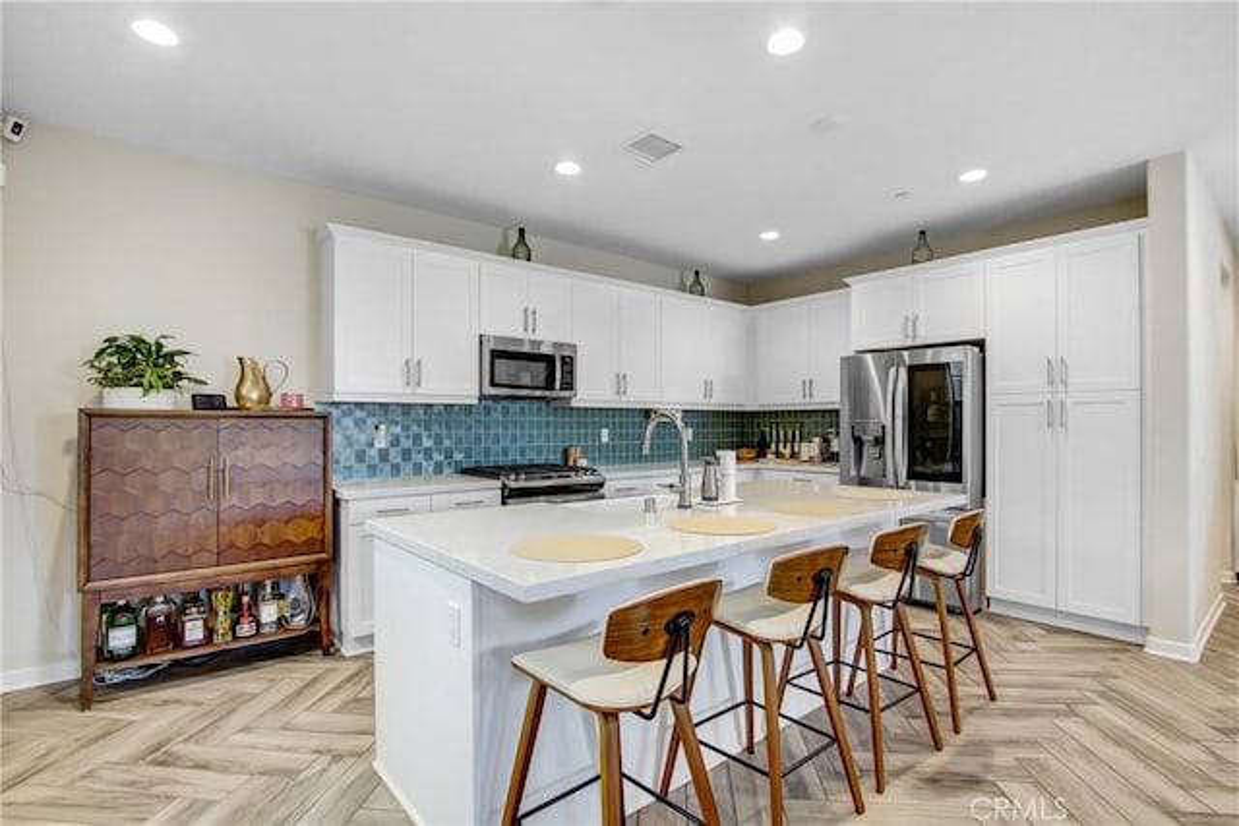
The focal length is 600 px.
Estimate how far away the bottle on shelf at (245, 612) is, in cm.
314.1
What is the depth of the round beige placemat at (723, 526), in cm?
200.8
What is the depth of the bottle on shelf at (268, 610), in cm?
323.1
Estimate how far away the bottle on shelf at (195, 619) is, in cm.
300.0
